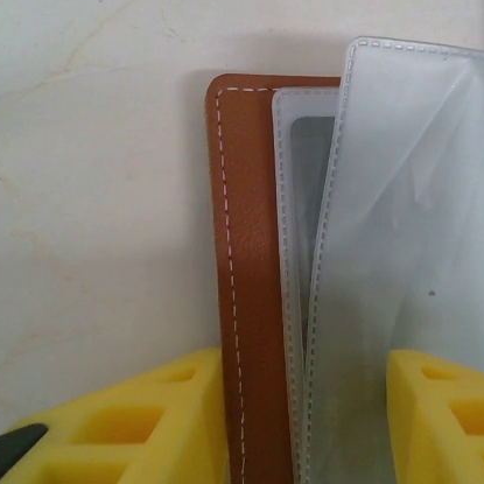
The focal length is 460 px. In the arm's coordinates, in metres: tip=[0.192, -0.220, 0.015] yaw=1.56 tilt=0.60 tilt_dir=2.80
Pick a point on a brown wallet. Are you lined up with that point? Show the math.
Brown wallet: pixel (238, 98)
Going straight down, the gripper lands at: (310, 374)
Gap right in the picture ~ -0.015 m
Gap up in the picture ~ 0.057 m
Picture right, in the arm's axes = (cos(yaw), sin(yaw)) = (cos(1.56), sin(1.56)) = (0.011, 1.000)
Picture up, in the arm's axes = (-sin(yaw), cos(yaw)) = (-1.000, 0.011)
Move = gap right * picture right + gap up * picture up = -0.015 * (0.011, 1.000) + 0.057 * (-1.000, 0.011) = (-0.057, -0.014) m
Goal = tip + move = (0.192, -0.220) + (-0.057, -0.014) = (0.135, -0.234) m
Distance to move = sqrt((-0.057)**2 + (-0.014)**2) = 0.059 m
Lined up (within 0.02 m)? 0.059 >= 0.02, so no
